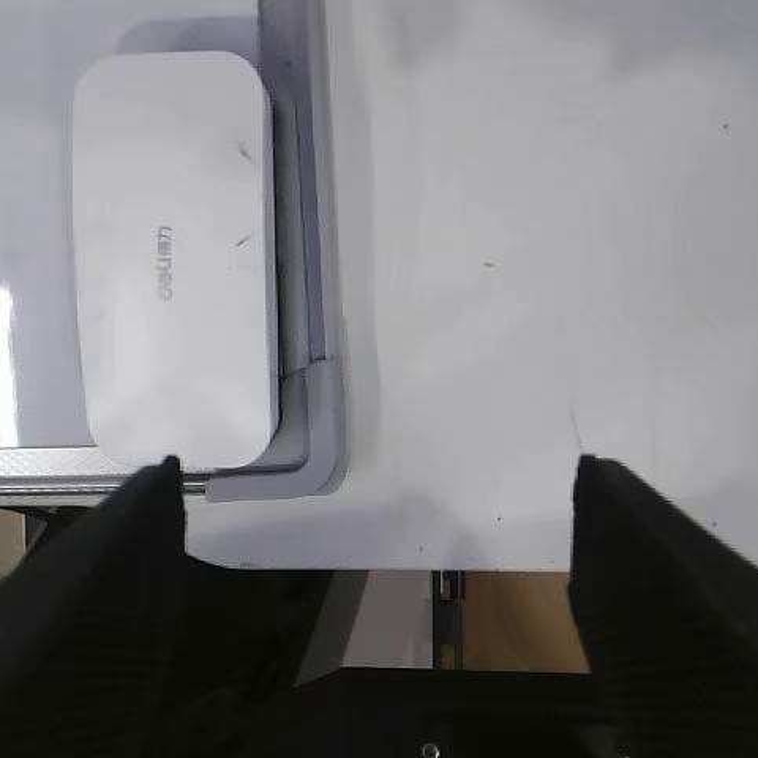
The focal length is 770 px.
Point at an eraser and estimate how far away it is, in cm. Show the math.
Location: (176, 261)
Opposite edges: (72, 264), (273, 259)
Span in the image = √((273 - 72)² + (264 - 259)²) = 201 px
True span ≈ 6.4 cm
Depth = focal length × true span / span in the image = 770 × 6.4 / 201 = 24.5 cm
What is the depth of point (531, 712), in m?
0.30
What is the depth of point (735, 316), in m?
0.27
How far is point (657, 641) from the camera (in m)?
0.09
